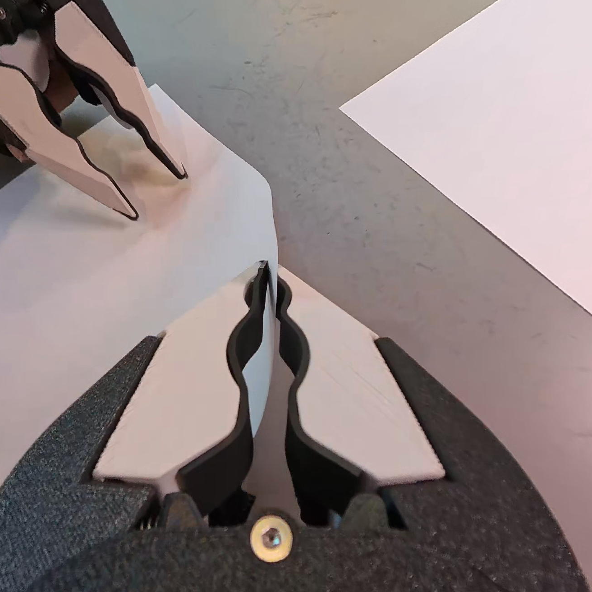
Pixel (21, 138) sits 19 cm from the camera.
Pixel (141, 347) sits 9 cm from the camera.
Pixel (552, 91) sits 24 cm from the camera.
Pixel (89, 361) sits 20 cm from the camera.
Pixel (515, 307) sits 19 cm from the camera.
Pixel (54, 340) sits 21 cm from the camera.
